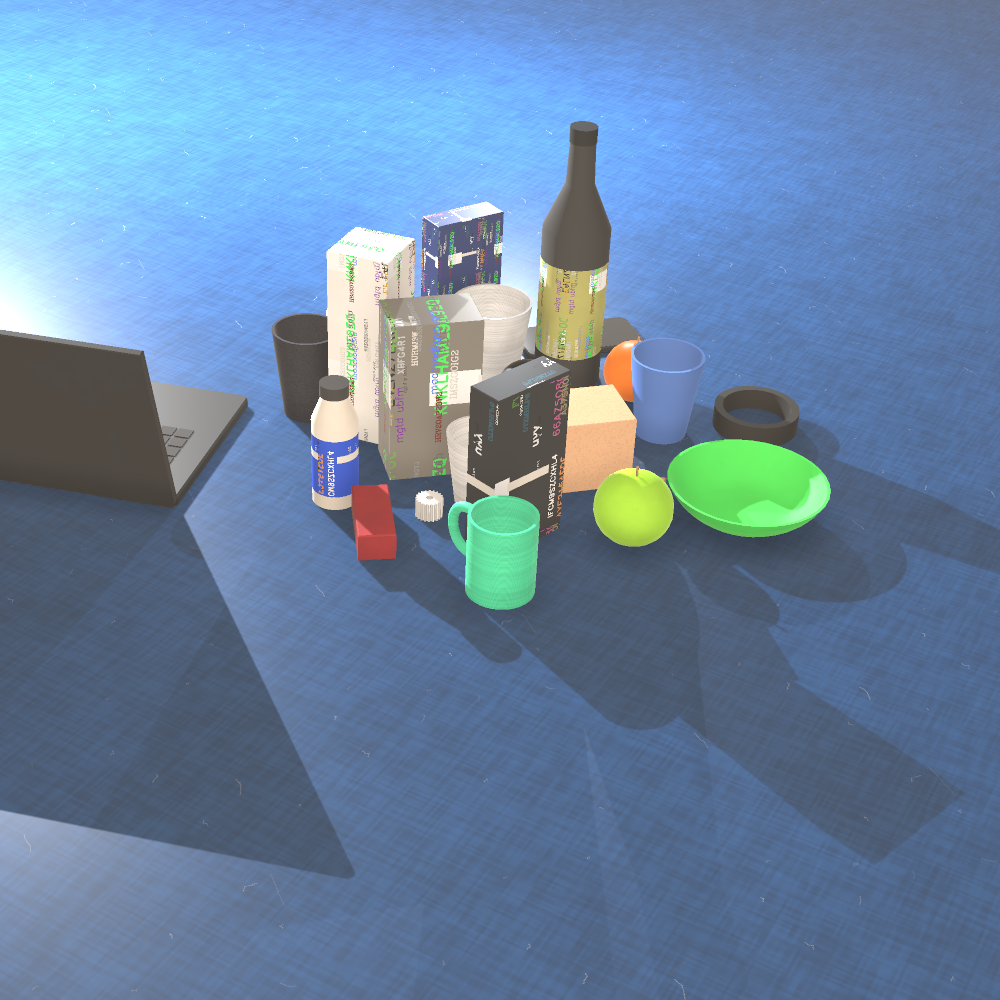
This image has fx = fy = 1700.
Please estimate how far the box at (425,378) lies from the spot at pixel (401,923). Report lengths in metres. No need to be exact.
The real-world distance between the box at (425,378) and the spot at pixel (401,923) is approximately 0.6 m.
Of the cup at (664,387) and the mug at (498,550), which has the smaller depth?
Of the cup at (664,387) and the mug at (498,550), the one in front from the camera's view is the mug.
Is the box at (425,378) or is the spot at pixel (401,923) the farther one from the camera?
In terms of distance to the camera, between the box at (425,378) and the spot at pixel (401,923) the larger belongs to the box at (425,378).
